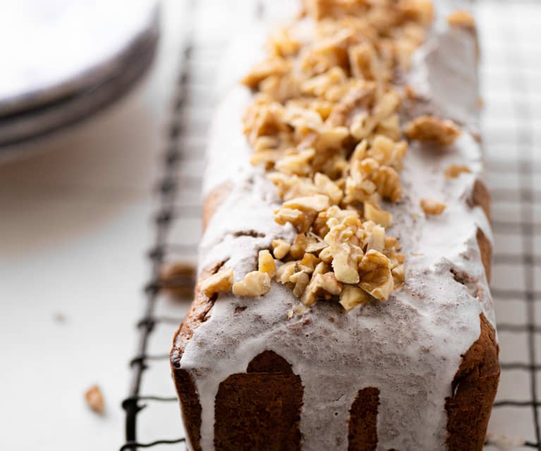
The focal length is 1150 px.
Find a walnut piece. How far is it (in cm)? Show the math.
Position in the image: (432, 130)
Edges: (404, 127), (460, 133)
Apparent span = √((460 - 404)² + (133 - 127)²) = 56 px
Physical span ≈ 2.3 cm
Distance = focal length · physical span / apparent span = 1150 · 2.3 / 56 = 47.2 cm
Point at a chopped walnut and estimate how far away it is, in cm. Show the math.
Position in the image: (343, 253)
Edges: (338, 224), (349, 283)
Apparent span = √((349 - 338)² + (283 - 224)²) = 60 px
Physical span ≈ 2.0 cm
Distance = focal length · physical span / apparent span = 1150 · 2.0 / 60 = 38.3 cm
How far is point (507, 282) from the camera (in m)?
0.508
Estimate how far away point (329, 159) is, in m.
0.441
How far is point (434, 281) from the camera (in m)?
0.395
